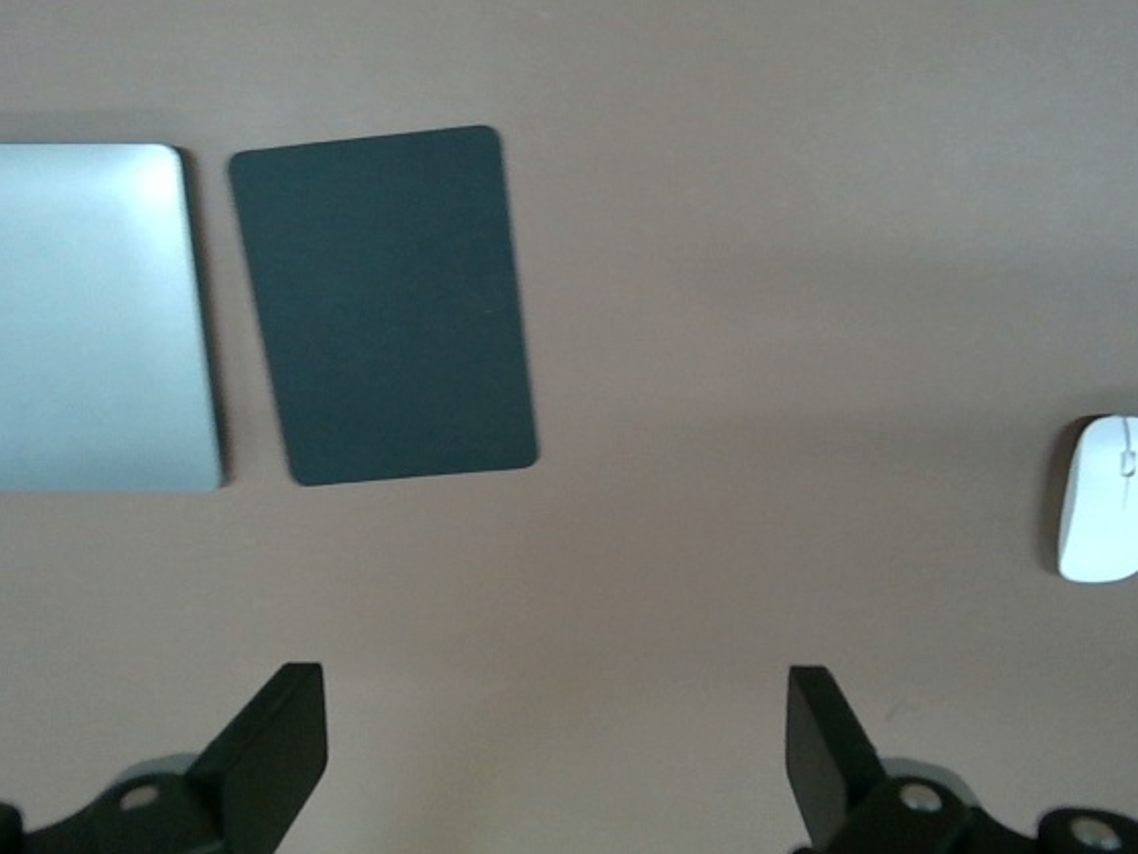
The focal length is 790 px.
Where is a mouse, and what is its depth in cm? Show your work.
Location: (1118, 481)
Opposite edges: (1102, 581), (1130, 417)
Apparent span = sqrt((1130 - 1102)**2 + (581 - 417)**2) = 166 px
Actual span ~ 11.0 cm
Depth = focal length * actual span / apparent span = 790 * 11.0 / 166 = 52.3 cm
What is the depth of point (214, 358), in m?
0.486
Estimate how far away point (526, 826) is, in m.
0.581
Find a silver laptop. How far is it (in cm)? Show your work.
Location: (78, 341)
Opposite edges: (85, 145), (85, 489)
Apparent span = 489 - 145 = 344 px
Actual span ~ 21.4 cm
Depth = focal length * actual span / apparent span = 790 * 21.4 / 344 = 49.1 cm
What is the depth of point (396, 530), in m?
0.517
